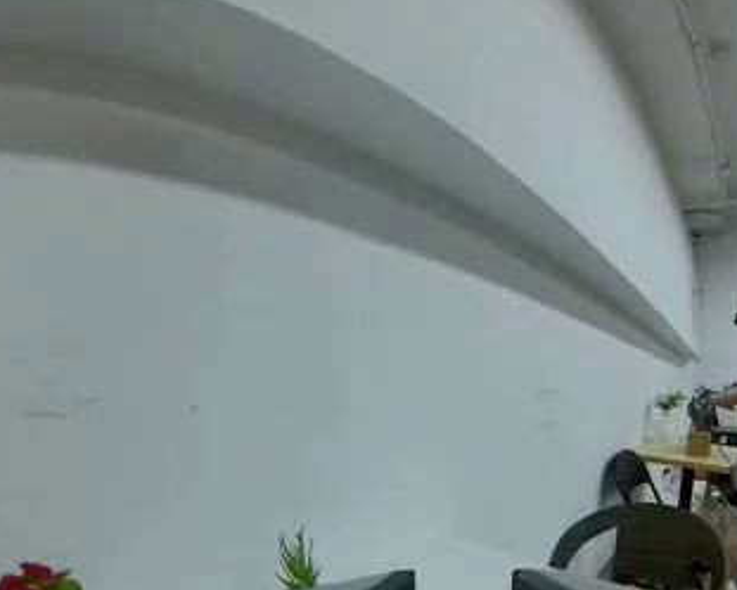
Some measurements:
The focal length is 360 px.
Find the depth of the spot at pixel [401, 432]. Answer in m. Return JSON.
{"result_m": 0.608}
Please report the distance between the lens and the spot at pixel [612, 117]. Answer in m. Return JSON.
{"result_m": 1.367}
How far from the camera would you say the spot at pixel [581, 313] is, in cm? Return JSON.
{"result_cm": 116.3}
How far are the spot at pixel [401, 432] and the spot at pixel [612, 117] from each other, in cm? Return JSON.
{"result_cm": 166.1}
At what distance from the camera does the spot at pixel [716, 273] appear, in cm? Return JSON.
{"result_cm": 325.7}
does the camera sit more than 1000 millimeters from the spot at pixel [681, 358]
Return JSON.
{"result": true}
